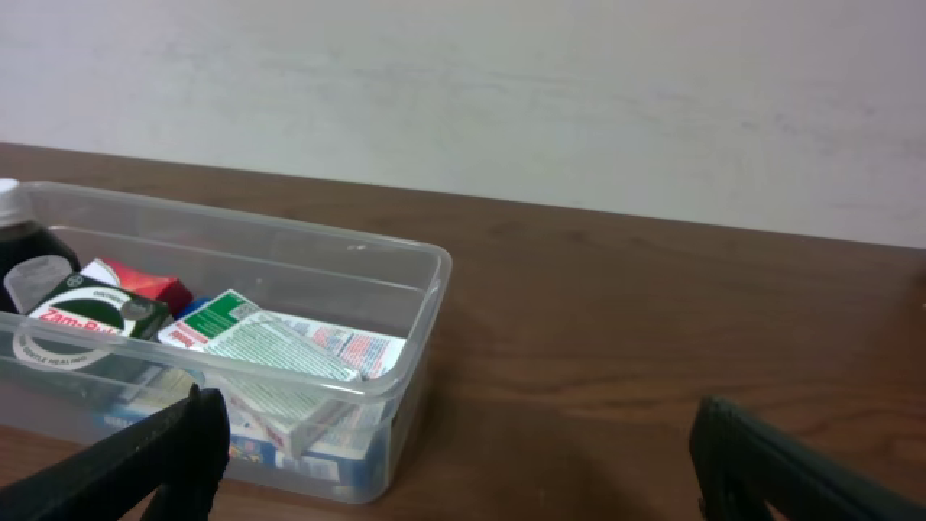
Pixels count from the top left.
[request] How far apart are the fingertips and the container @ [421, 311]? Use inches.
[reply] Approximately 6.0 inches
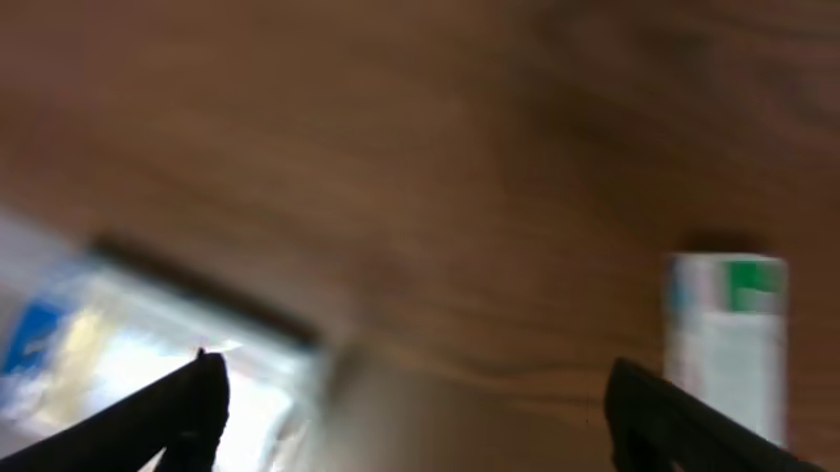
[request] How far apart are the fingertips and the green-and-white box @ [725, 346]? Use inches.
[reply] Approximately 10.3 inches
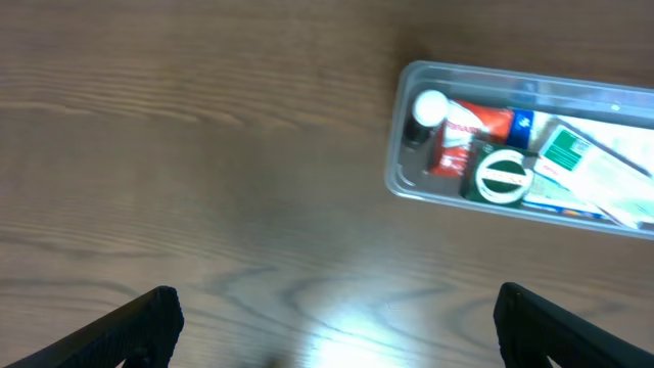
[request] How far apart are the fingertips and the white-capped bottle? Use inches.
[reply] Approximately 9.8 inches
